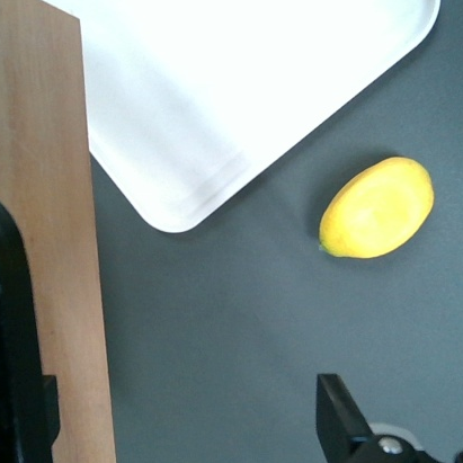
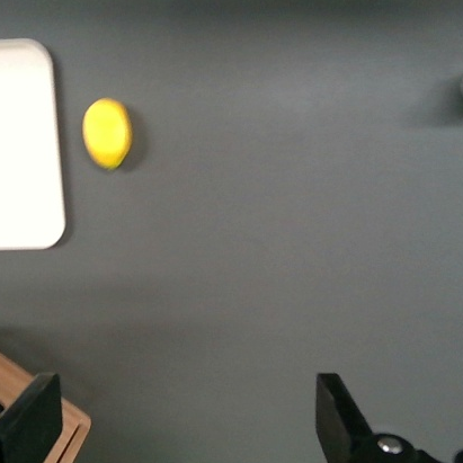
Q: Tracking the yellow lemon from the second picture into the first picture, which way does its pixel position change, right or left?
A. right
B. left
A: A. right
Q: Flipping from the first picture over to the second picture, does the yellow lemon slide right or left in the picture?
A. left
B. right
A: A. left
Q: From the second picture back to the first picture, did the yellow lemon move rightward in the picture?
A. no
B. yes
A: B. yes
